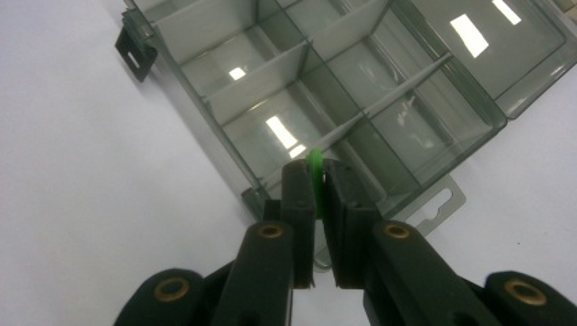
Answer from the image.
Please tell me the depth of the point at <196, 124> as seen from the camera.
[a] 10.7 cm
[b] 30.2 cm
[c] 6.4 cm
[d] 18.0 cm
d
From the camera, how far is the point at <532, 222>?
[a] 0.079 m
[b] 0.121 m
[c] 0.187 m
c
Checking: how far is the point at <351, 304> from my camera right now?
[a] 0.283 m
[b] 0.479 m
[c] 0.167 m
c
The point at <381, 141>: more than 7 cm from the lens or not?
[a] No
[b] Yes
b
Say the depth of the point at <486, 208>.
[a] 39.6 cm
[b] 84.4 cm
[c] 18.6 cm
c
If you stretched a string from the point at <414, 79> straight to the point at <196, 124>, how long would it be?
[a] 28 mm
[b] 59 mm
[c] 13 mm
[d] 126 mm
d
